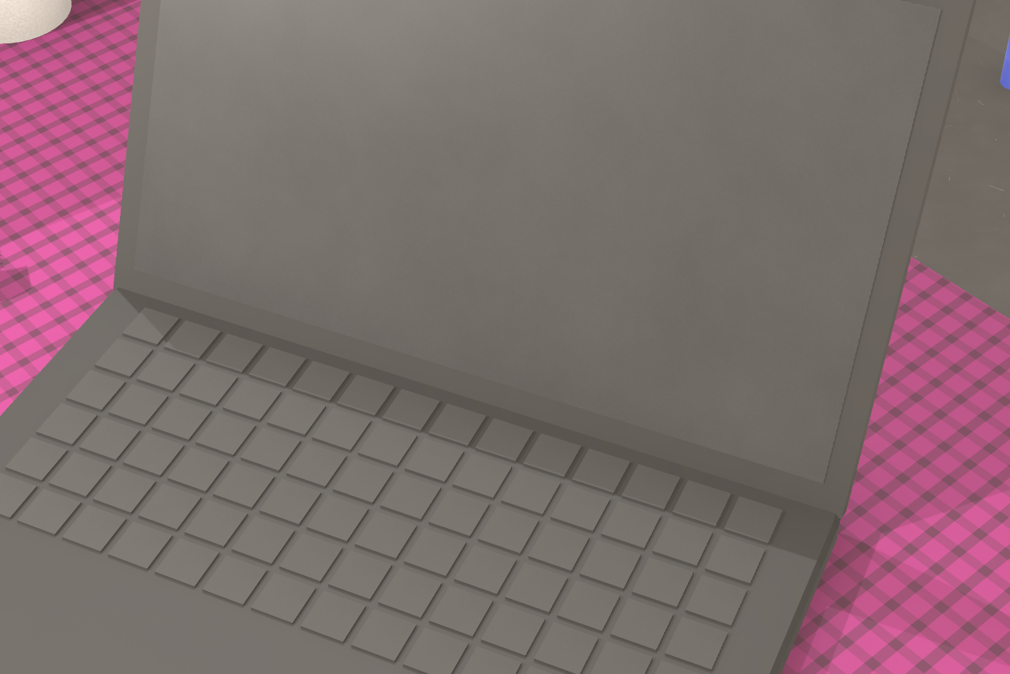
The surface at (121, 150) is at a depth of 792 mm.
The straight-line distance between the surface at (750, 96) and the laptop at (476, 337) is 137 mm.
The range from the camera to the laptop at (476, 337) is 651 mm.
Measured from the camera, the surface at (122, 664) is 576 mm away.
Of the surface at (264, 334) and the surface at (52, 629), the one sitting further away is the surface at (264, 334).
The distance from the camera to the surface at (37, 12) is 848 mm.
